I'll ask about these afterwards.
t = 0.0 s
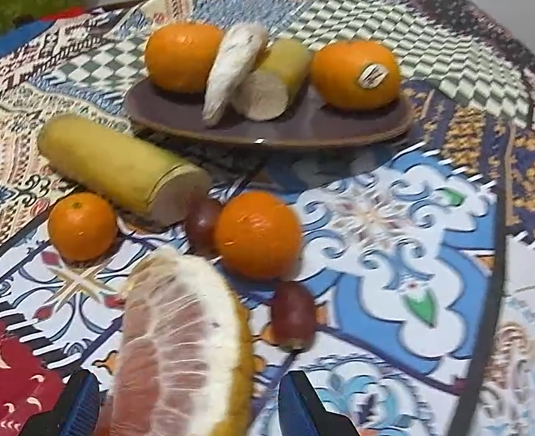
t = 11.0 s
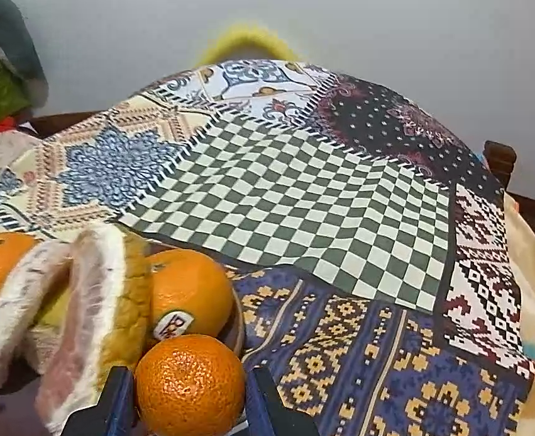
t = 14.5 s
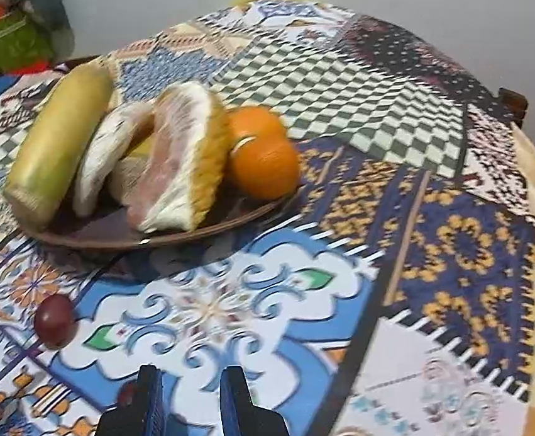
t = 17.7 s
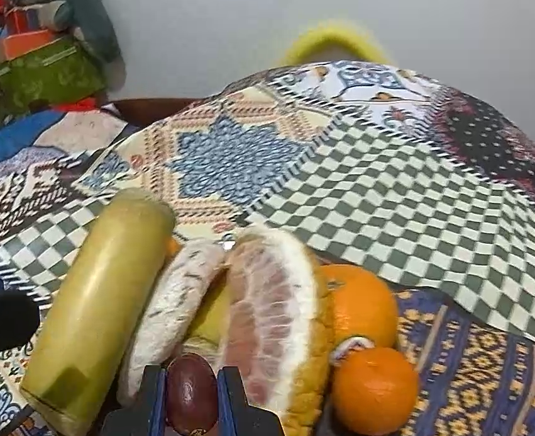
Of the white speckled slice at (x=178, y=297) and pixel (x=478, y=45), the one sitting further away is pixel (x=478, y=45).
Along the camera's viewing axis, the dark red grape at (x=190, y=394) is 0.101 meters out.
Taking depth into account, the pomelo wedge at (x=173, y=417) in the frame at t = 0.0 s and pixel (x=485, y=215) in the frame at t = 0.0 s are 0.181 meters apart.
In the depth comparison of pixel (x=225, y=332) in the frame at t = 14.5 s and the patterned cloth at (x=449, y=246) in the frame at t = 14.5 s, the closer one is pixel (x=225, y=332) in the frame at t = 14.5 s.
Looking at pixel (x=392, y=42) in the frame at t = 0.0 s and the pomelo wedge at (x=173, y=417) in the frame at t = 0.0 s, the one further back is pixel (x=392, y=42) in the frame at t = 0.0 s.
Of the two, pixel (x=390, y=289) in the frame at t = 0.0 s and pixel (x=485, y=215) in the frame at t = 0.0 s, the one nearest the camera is pixel (x=390, y=289) in the frame at t = 0.0 s.
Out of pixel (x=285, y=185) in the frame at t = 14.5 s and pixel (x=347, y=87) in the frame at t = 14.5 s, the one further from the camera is pixel (x=347, y=87) in the frame at t = 14.5 s.
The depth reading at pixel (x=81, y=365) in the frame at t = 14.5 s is 0.150 meters.
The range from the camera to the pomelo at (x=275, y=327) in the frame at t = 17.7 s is 0.148 meters.
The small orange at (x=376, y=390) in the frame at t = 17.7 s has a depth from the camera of 0.136 meters.
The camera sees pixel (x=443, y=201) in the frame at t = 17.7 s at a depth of 0.328 meters.
